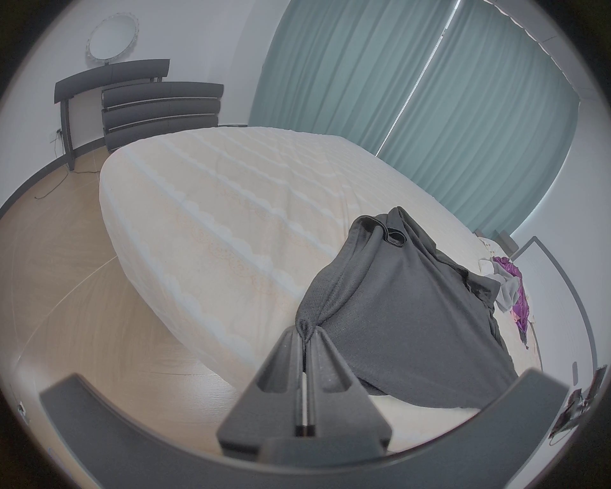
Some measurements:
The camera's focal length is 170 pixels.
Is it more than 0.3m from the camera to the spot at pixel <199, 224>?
no
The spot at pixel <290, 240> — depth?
0.199m
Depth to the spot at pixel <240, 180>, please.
0.245m
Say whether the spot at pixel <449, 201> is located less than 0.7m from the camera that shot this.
no
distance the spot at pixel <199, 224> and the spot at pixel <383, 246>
0.255m
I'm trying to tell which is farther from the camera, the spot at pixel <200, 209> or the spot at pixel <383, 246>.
the spot at pixel <383, 246>
